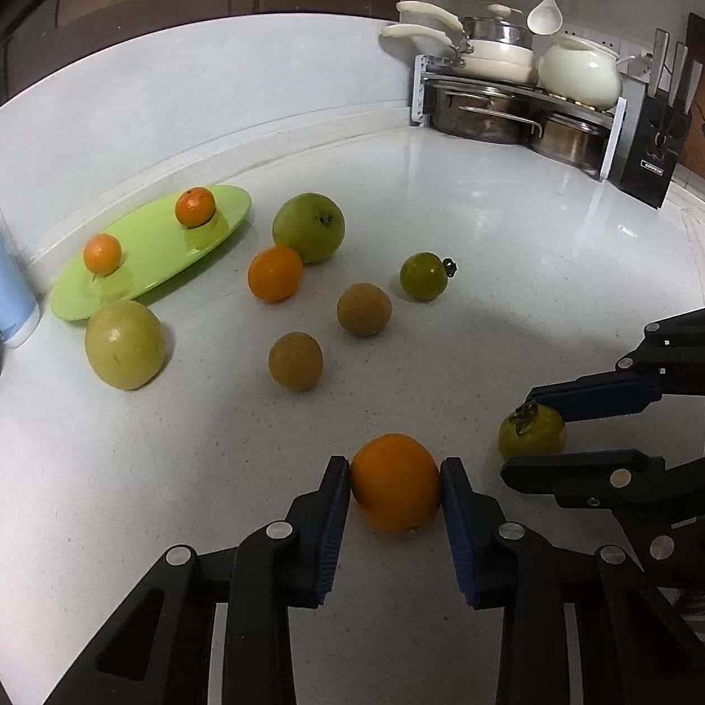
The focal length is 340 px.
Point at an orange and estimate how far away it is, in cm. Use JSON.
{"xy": [397, 485], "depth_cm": 10.6}
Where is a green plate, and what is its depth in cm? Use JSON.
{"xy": [157, 248], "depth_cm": 25.1}
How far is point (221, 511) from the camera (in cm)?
12.3
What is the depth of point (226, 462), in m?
0.137
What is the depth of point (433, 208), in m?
0.295
